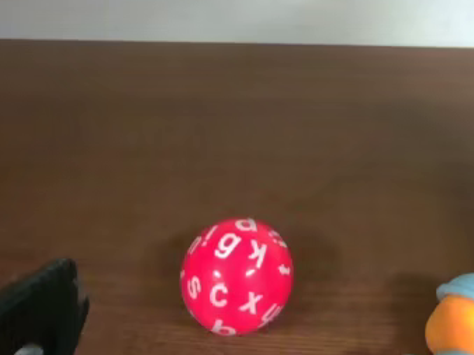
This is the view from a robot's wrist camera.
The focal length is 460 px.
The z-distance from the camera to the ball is 23.0 centimetres.
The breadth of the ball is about 6.0 centimetres.
